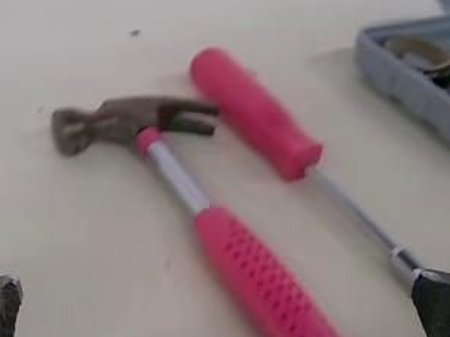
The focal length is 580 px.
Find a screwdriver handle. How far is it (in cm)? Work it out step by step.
Position in the image: (256, 113)
Edge pixels: (236, 129), (270, 95)
Apparent size = √((270 − 236)² + (129 − 95)²) = 48 px
Physical size ≈ 2.1 cm
Distance from the camera = focal length × physical size ÷ apparent size = 580 × 2.1 ÷ 48 = 25.4 cm
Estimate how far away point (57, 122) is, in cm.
23.9
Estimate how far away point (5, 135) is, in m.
0.237
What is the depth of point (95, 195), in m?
0.217
